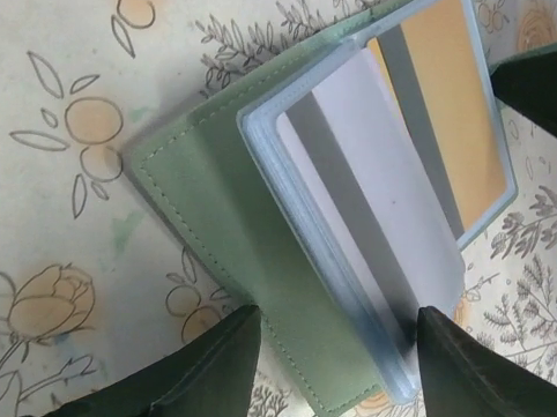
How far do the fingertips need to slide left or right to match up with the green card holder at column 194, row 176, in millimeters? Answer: Left 37 mm
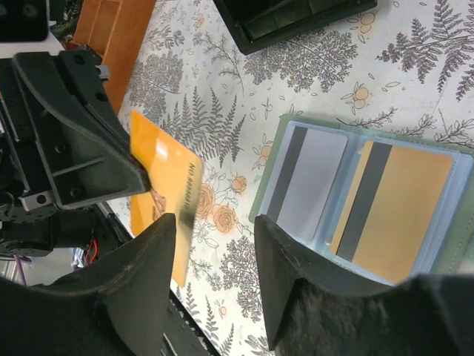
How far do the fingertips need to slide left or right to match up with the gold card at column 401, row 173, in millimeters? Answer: Right 121 mm
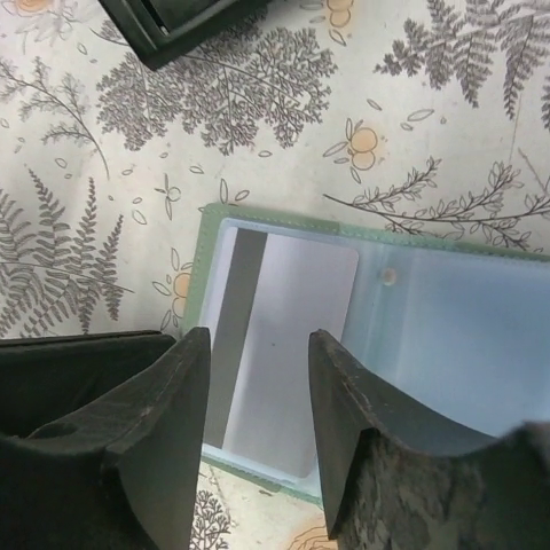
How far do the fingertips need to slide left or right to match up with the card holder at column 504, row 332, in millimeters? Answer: Right 79 mm
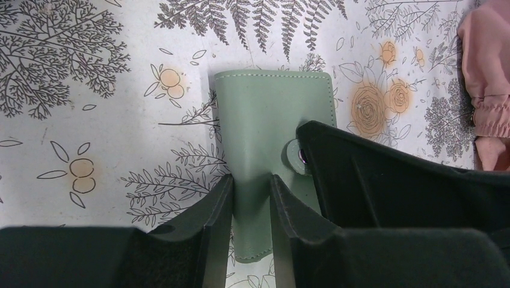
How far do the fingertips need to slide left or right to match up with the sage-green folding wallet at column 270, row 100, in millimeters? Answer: Right 10 mm
